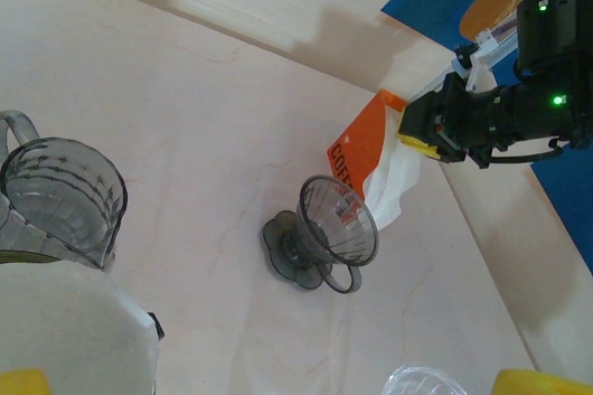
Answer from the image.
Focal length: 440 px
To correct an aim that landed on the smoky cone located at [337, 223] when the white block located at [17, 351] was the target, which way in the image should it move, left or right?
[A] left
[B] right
[A]
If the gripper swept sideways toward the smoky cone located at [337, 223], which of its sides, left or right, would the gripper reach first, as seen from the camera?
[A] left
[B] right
[A]
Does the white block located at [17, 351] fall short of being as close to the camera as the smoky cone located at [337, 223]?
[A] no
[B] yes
[A]
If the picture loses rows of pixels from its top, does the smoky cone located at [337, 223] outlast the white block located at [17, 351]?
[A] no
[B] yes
[A]
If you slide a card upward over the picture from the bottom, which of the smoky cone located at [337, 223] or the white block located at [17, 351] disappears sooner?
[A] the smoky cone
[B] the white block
[B]
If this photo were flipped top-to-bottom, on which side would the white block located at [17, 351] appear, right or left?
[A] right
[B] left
[B]
